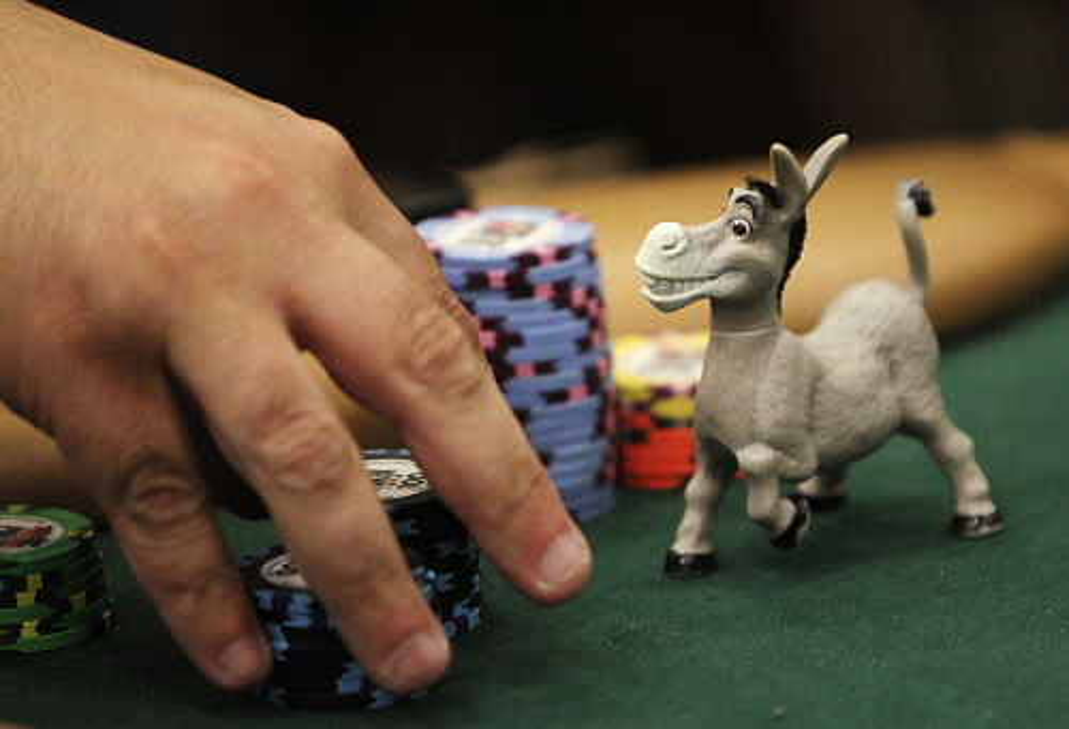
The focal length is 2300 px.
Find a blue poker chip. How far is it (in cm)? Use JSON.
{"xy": [503, 236], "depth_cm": 53.2}
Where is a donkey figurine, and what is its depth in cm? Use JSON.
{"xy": [802, 375], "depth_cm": 46.5}
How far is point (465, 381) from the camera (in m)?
0.39
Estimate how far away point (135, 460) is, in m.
0.38
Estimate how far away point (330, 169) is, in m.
0.40
